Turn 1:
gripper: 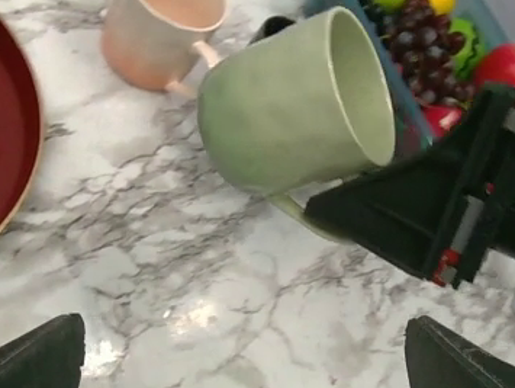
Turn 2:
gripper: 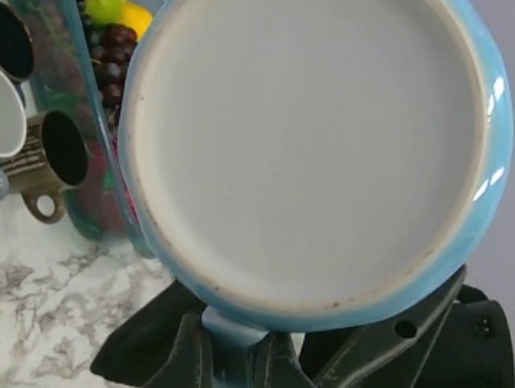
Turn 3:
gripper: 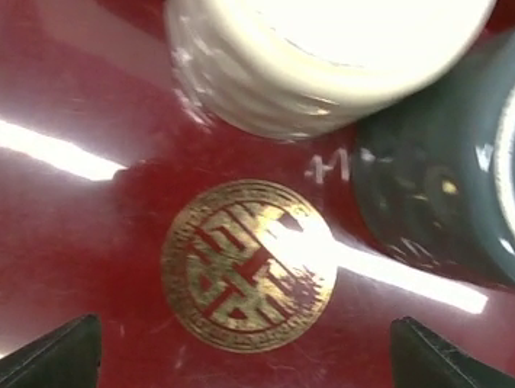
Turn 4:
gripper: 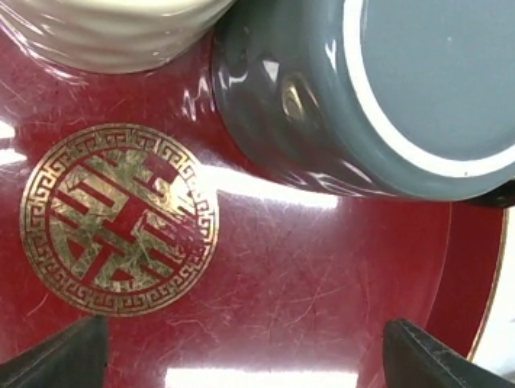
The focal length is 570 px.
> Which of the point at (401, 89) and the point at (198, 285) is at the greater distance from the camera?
the point at (198, 285)
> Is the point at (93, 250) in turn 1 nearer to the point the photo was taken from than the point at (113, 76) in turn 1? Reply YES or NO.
YES
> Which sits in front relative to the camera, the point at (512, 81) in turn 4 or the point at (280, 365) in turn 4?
the point at (512, 81) in turn 4
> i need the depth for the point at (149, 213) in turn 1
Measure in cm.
about 46.9 cm
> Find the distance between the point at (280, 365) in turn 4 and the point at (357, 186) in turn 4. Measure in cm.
about 10.2 cm
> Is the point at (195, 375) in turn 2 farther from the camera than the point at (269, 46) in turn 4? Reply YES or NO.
NO
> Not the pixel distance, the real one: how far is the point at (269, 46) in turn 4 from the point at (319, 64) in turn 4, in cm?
about 2.4 cm
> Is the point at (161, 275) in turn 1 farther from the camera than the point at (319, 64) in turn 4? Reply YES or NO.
YES
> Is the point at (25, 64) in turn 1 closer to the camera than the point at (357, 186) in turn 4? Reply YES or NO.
NO
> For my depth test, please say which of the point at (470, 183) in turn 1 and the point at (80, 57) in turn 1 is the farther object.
the point at (80, 57) in turn 1
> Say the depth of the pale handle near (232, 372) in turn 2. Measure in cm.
about 10.1 cm
